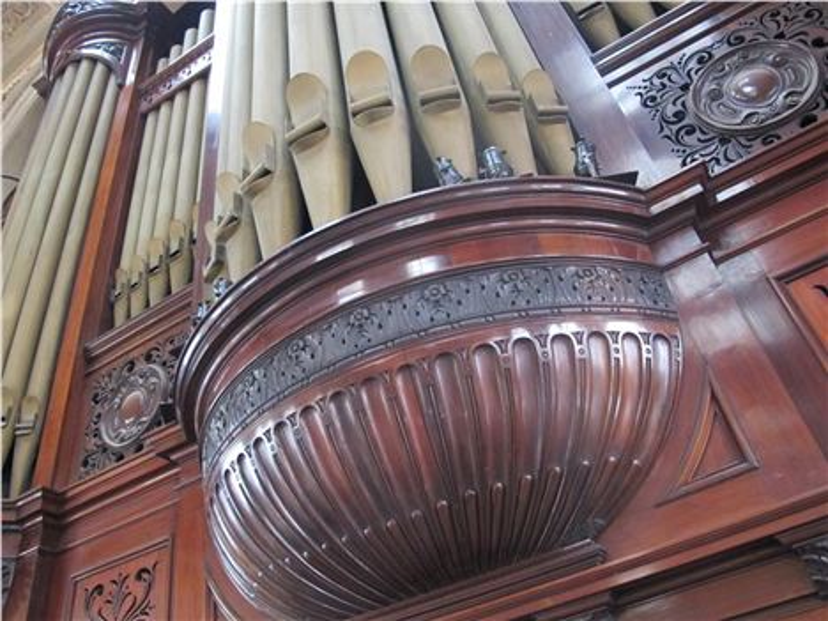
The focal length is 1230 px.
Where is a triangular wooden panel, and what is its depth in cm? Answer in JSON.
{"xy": [713, 450], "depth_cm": 378.3}
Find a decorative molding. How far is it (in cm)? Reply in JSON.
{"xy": [430, 321], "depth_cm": 387.7}
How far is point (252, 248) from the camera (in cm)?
462.9
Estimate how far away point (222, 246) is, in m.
4.745
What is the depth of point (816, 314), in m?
3.873
